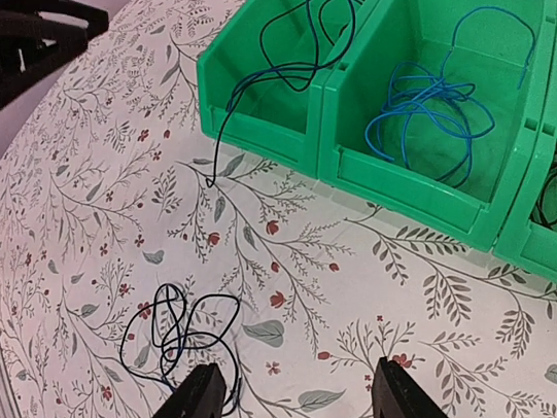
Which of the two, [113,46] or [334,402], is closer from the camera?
[334,402]

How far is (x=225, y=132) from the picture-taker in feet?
0.910

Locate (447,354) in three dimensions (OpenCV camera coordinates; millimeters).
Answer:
(104, 91, 188)

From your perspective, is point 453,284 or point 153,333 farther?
point 153,333

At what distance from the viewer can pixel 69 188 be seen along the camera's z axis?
1.347ft

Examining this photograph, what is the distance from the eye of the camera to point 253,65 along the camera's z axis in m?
0.295

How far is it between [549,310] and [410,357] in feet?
0.315

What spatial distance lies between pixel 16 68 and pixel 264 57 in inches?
8.27

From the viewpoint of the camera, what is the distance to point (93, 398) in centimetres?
28.0

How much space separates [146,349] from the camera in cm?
27.6

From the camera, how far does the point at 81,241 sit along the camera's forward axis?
361 mm

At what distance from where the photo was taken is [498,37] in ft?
0.707

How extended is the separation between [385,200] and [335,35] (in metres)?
0.198

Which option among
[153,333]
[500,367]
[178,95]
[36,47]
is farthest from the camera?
[178,95]

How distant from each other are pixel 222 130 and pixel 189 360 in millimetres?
187

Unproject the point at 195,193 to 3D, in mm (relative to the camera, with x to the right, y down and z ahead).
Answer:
(-76, -14, 313)

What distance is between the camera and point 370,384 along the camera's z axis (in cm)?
20.0

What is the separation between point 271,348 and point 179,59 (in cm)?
35.7

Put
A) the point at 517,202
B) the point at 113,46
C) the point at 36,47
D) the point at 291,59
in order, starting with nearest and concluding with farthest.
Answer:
the point at 517,202
the point at 36,47
the point at 291,59
the point at 113,46

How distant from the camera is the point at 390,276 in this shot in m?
0.221

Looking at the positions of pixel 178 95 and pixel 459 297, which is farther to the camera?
pixel 178 95

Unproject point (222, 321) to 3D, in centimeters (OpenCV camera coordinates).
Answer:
(-4.3, 8.6, 25.7)

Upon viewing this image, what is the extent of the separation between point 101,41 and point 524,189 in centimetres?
68.9
